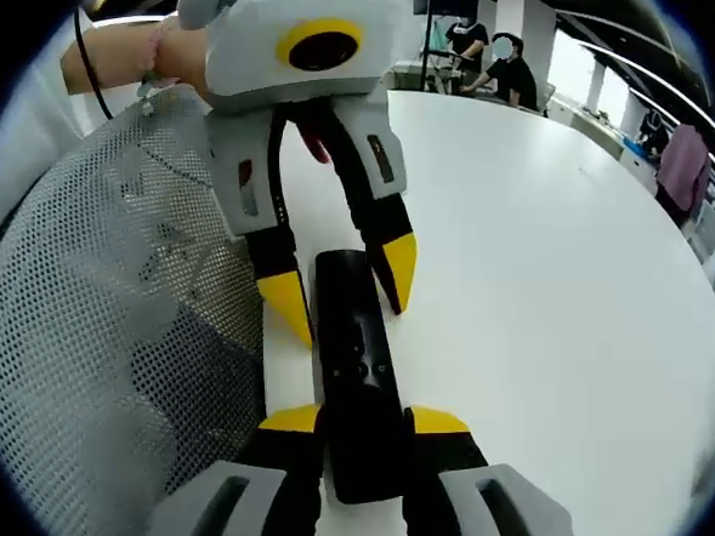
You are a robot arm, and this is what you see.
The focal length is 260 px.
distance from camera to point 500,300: 164 mm
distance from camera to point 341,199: 239 mm
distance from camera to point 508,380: 127 mm
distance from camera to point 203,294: 150 mm
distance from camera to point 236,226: 107 mm
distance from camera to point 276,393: 127 mm
